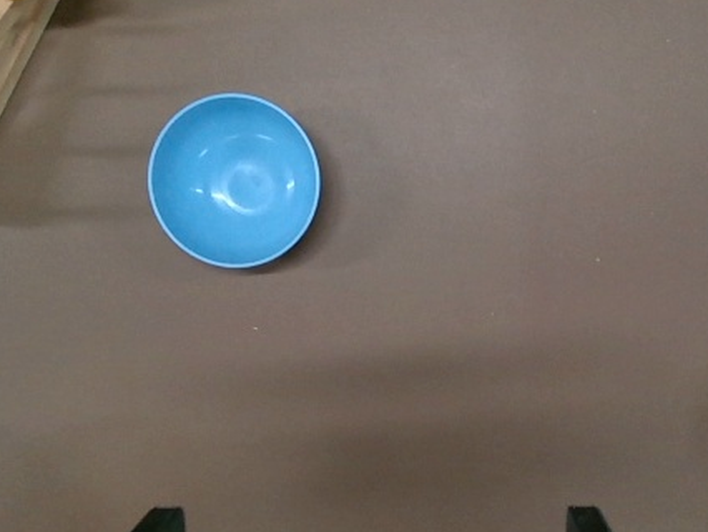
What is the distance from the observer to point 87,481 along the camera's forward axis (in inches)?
23.67

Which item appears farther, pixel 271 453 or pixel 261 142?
pixel 271 453

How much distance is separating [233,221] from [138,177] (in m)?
0.095

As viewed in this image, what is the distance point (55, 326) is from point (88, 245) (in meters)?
0.079

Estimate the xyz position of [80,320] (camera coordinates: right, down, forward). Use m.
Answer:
(-0.239, 0.048, 0.591)

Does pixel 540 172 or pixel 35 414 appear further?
pixel 35 414

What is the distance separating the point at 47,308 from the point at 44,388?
72 mm

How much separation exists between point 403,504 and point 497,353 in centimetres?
16.1

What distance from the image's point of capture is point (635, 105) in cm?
52.5

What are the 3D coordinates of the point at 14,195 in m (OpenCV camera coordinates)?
(-0.294, -0.061, 0.590)

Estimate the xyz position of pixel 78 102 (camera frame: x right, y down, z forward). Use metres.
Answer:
(-0.234, -0.140, 0.578)

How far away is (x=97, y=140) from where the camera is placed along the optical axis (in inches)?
22.76

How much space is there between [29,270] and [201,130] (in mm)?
208

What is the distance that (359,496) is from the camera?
1.883 ft

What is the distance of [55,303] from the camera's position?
1.944ft

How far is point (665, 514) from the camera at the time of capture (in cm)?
54.4

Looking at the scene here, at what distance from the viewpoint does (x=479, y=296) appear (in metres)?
0.550

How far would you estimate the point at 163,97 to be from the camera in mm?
569

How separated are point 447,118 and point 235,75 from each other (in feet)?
0.604

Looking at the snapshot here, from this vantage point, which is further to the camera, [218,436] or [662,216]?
[218,436]

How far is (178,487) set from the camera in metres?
0.592
